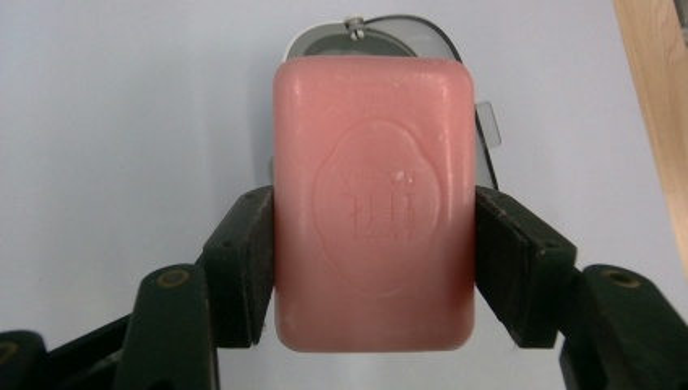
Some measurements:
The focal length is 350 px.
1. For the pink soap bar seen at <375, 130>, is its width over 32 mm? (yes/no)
Yes.
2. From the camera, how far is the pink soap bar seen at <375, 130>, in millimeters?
86 mm.
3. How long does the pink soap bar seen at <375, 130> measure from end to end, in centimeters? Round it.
7 cm.
